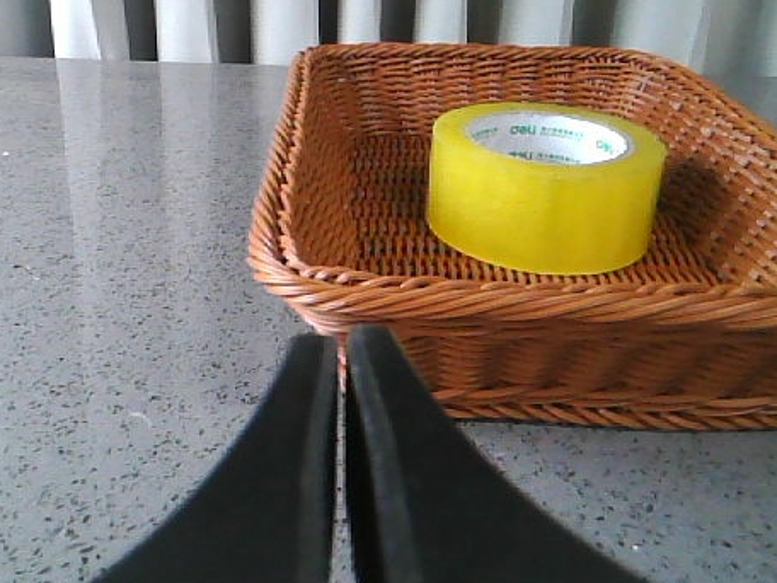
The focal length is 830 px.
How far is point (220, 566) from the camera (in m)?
0.064
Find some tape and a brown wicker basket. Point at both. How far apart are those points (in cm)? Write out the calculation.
Tape: at (539, 188), depth ≈ 36.5 cm
Brown wicker basket: at (762, 294), depth ≈ 25.6 cm
Gap across the image ≈ 5.3 cm
Depth gap = 36.5 - 25.6 = 10.9 cm
Straight-line distance = √(gap across the image² + depth gap²) = √(5.3² + 10.9²) = 12.1 cm
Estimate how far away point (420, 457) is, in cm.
7.9
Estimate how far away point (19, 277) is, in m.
0.390
